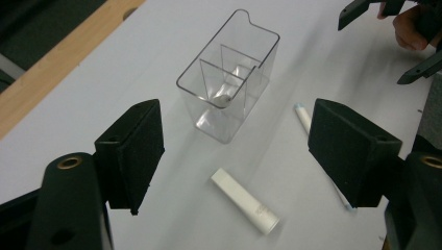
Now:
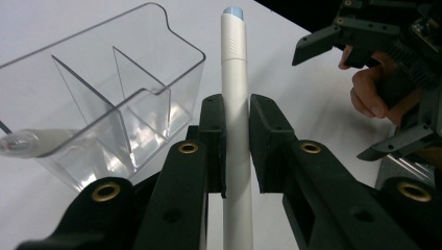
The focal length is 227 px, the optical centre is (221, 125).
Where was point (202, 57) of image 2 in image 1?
[277, 38]
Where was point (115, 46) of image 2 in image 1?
[221, 43]
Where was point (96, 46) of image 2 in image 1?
[214, 47]
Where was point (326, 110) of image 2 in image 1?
[373, 52]
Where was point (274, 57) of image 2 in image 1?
[321, 18]
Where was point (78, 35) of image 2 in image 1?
[209, 44]
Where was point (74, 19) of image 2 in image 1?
[167, 29]
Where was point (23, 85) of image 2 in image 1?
[191, 79]
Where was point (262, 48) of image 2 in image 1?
[309, 12]
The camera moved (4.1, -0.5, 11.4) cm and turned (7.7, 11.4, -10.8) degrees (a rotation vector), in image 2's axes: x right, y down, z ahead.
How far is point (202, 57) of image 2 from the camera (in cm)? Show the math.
In image 1: (277, 38)
Lens distortion: small
Without the rotation = (277, 38) rotated by (-7.7, -11.4, 10.8) degrees = (241, 81)
Disparity in x = 241 - 202 = 39 px
Pixels from centre = 241 - 221 = 20 px
Depth = (focal length * move right - pixels from centre * move ahead) / disparity = (227 * 4.1 - 20 * 11.4) / 39 = (930.7 - 228) / 39 = 702.7 / 39 = 18.0 cm
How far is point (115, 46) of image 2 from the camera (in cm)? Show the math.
In image 1: (221, 43)
Lens distortion: small
Without the rotation = (221, 43) rotated by (-7.7, -11.4, 10.8) degrees = (189, 72)
Disparity in x = 189 - 115 = 74 px
Pixels from centre = 189 - 221 = -32 px
Depth = (focal length * move right - pixels from centre * move ahead) / disparity = (227 * 4.1 - (-32) * 11.4) / 74 = (930.7 - (-364.8)) / 74 = 1295.5 / 74 = 17.5 cm
